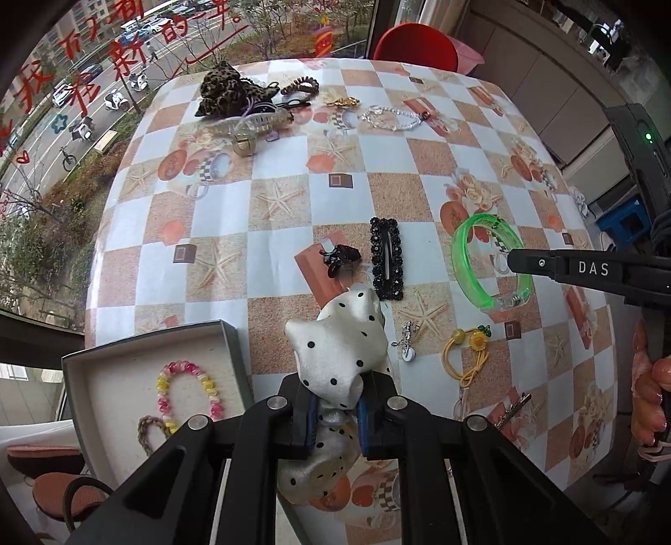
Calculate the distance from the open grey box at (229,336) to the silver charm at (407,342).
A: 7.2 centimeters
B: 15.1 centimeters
B
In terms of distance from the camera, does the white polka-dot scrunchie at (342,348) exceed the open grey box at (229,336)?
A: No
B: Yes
A
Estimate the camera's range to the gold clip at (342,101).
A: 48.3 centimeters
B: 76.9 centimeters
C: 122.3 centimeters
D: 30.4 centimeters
D
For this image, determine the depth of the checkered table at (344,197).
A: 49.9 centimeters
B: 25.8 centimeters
B
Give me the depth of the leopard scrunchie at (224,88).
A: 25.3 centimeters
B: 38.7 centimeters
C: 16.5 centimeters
A
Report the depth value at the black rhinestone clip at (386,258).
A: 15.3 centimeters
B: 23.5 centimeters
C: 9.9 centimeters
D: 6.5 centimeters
B
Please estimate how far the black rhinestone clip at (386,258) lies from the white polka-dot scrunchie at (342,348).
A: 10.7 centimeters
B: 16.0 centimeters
B
